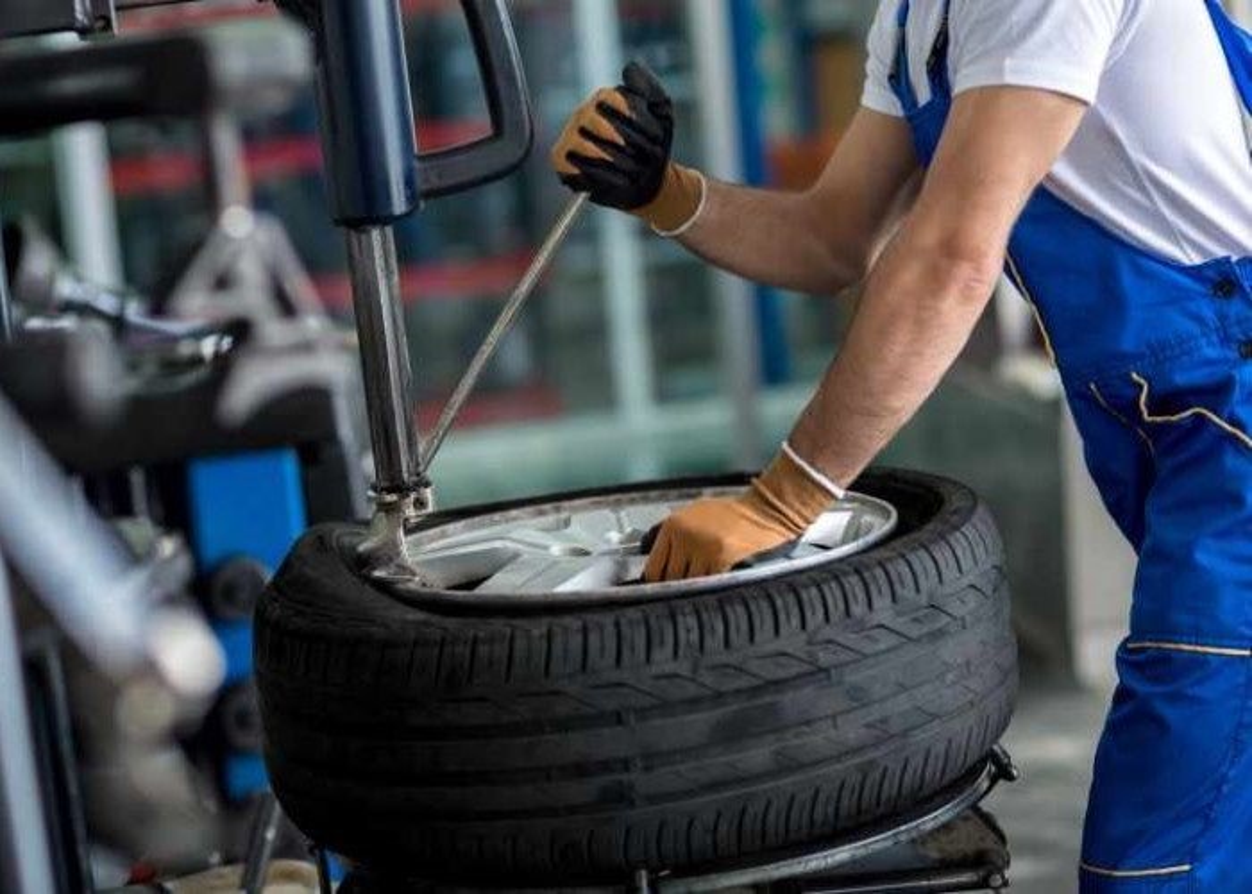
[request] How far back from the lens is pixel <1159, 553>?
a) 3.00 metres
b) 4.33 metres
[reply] a) 3.00 metres
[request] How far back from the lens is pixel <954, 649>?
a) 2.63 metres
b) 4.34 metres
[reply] a) 2.63 metres
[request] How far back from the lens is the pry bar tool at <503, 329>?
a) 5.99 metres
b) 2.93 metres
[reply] b) 2.93 metres
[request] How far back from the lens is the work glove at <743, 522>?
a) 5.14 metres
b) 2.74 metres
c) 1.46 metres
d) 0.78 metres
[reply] b) 2.74 metres
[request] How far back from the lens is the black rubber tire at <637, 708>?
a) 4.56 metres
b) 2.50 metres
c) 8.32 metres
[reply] b) 2.50 metres
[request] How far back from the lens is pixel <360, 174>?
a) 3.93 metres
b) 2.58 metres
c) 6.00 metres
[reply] b) 2.58 metres
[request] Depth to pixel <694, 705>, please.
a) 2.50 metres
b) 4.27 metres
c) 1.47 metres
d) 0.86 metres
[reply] a) 2.50 metres
